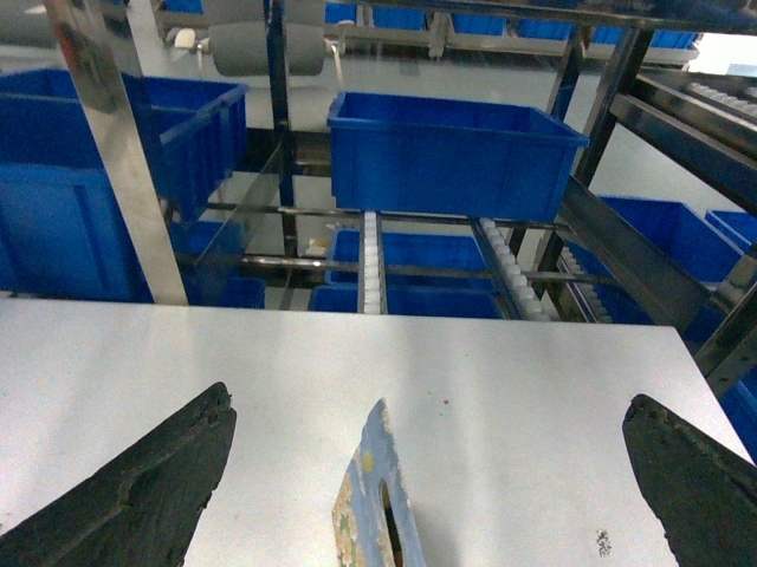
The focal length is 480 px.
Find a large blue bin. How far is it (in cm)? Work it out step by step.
Position in the image: (500, 177)
Endpoints: (331, 148), (571, 167)
Apparent size = sqrt((571 - 331)**2 + (167 - 148)**2) = 241 px
Physical size ~ 43.7 cm
Depth = focal length * physical size / apparent size = 480 * 43.7 / 241 = 87.0 cm
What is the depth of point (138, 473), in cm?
7.2
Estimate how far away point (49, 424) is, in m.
0.400
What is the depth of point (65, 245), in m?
0.532
